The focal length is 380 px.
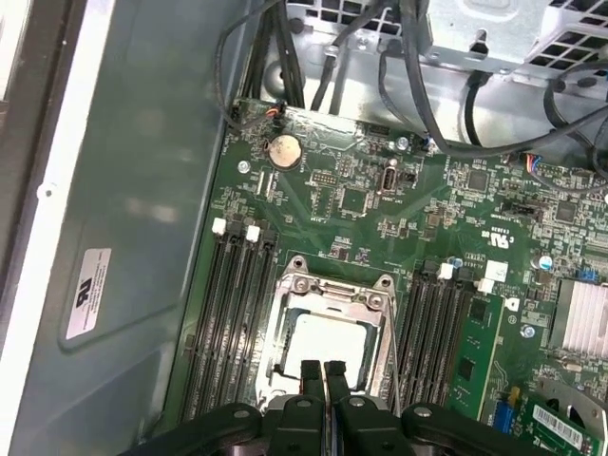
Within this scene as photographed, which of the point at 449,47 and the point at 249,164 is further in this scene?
the point at 249,164

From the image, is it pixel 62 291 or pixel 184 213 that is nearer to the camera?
pixel 62 291

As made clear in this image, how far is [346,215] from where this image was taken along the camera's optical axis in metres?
0.237

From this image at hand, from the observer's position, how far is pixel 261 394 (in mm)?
231

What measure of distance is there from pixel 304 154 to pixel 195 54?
91mm

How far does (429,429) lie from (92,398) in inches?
5.00

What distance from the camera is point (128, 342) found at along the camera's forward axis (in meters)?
0.169

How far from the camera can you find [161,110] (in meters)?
0.146

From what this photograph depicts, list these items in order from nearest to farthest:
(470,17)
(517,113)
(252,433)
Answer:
1. (252,433)
2. (470,17)
3. (517,113)

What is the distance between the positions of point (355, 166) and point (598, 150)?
0.161 meters

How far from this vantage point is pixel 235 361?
23.3 cm

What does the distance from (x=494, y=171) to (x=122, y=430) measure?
0.259 m

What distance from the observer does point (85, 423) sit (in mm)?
148

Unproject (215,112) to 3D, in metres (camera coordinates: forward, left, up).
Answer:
(0.218, 0.050, 0.069)

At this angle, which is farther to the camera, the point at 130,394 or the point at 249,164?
the point at 249,164

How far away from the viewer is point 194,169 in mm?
204

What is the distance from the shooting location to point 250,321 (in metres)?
0.232

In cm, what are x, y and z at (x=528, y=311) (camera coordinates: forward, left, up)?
(23.3, -14.2, -4.9)

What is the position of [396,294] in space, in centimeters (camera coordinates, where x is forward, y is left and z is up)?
(23.5, -5.9, -3.8)

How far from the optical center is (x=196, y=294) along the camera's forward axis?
9.30 inches

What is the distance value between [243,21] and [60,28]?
0.145 meters

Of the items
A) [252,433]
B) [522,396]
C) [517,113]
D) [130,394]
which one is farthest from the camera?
[517,113]

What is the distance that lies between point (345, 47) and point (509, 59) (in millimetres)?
125
